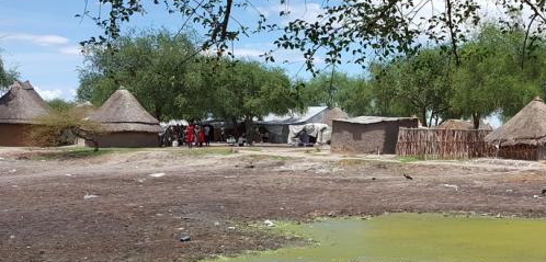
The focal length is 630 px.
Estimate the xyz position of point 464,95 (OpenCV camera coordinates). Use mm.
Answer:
(11582, -2125, 37831)

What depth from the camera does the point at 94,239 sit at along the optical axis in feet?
33.2

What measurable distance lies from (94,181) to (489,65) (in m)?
25.5

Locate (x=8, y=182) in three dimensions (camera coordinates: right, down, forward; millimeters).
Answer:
(-8104, 1580, 19486)

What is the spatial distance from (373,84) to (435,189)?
30.8 metres

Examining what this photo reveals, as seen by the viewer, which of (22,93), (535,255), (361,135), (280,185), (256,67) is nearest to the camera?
(535,255)

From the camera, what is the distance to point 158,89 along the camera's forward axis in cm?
4498

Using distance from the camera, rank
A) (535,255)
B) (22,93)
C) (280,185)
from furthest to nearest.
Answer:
1. (22,93)
2. (280,185)
3. (535,255)

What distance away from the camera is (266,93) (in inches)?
1849

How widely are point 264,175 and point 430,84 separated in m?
25.9

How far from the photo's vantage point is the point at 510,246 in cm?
1014

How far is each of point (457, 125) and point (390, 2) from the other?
4239 cm

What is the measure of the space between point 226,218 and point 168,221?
125cm

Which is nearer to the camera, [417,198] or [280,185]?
[417,198]

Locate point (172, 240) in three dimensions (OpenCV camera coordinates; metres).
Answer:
(-1.61, 1.76, 10.13)

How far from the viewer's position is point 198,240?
33.3ft

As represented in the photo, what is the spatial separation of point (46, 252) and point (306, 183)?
11.7m

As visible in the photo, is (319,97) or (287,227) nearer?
(287,227)

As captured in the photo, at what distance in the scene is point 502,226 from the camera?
1215 cm

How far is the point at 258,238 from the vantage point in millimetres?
10452

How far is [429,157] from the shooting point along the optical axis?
28.6m

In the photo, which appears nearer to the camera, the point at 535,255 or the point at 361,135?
the point at 535,255

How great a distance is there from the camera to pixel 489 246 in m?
10.1
